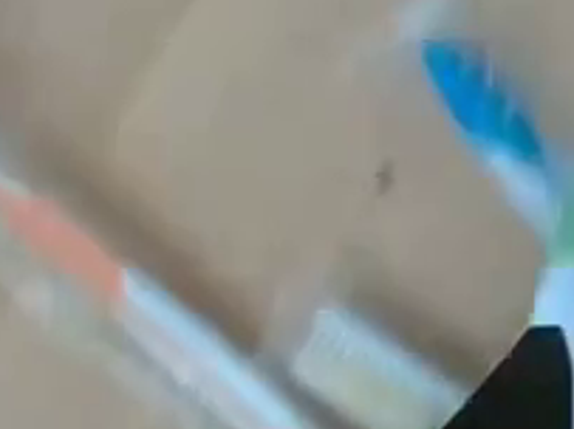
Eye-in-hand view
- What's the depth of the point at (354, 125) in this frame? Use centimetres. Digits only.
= 18.8
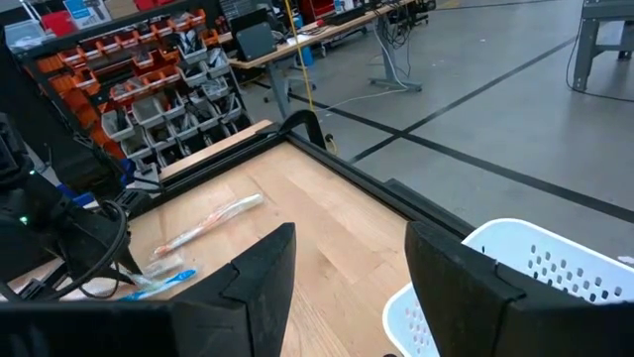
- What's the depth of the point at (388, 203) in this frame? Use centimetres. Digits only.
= 43.7
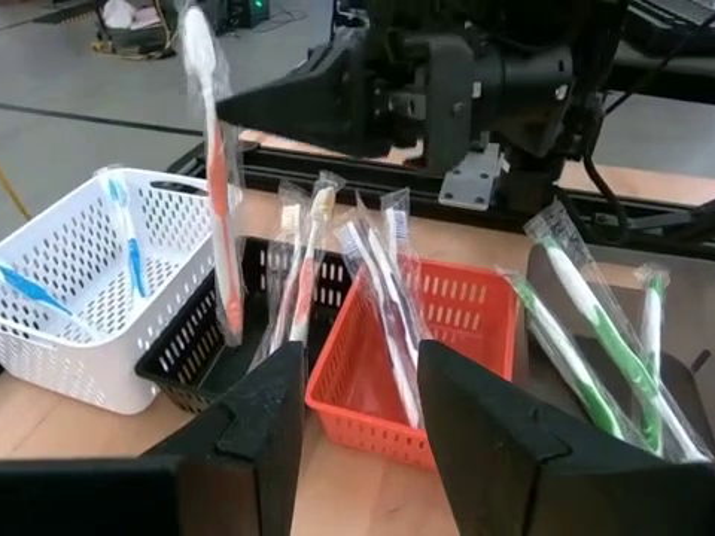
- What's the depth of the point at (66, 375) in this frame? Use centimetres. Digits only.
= 30.0
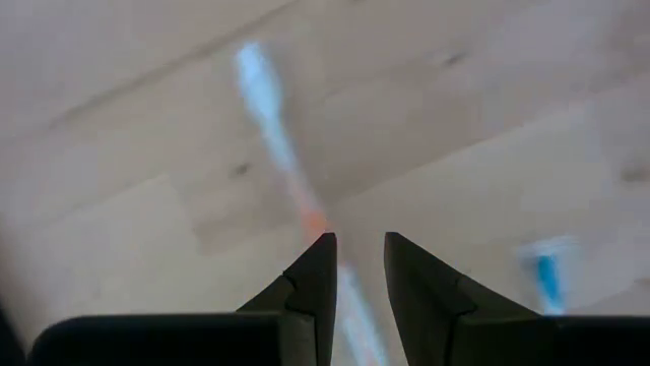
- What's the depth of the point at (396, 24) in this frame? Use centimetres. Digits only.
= 14.5
